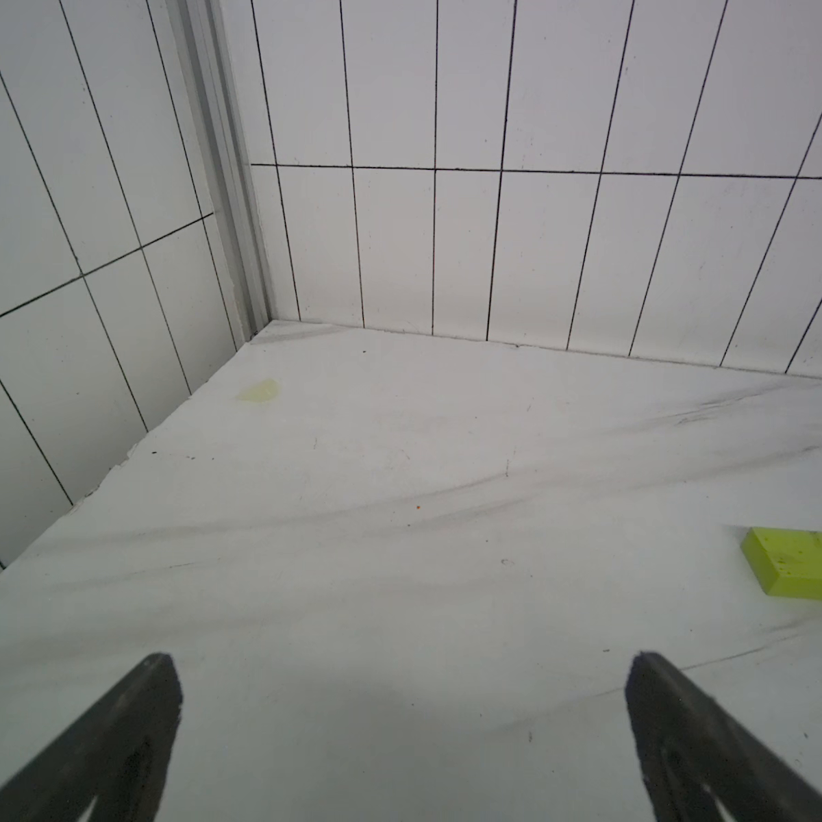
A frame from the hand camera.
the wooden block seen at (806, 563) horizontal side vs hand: right
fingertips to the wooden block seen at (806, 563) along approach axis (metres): 0.10
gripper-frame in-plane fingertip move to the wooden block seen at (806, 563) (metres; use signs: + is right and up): [0.20, -0.07]
